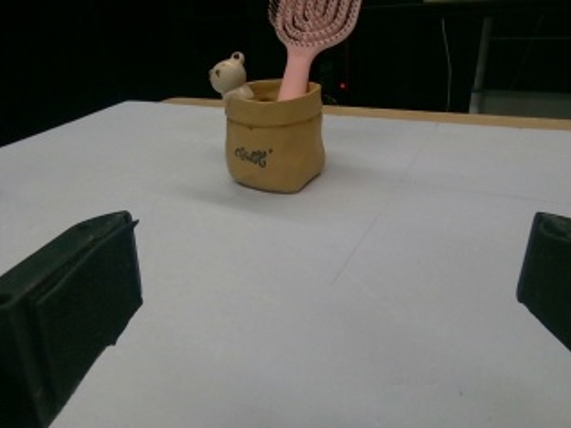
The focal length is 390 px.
Which would the camera see as farther away: the surface at (559,125) or the tan holder?
Answer:
surface at (559,125)
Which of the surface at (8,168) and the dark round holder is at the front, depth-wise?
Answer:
Dark round holder not found.
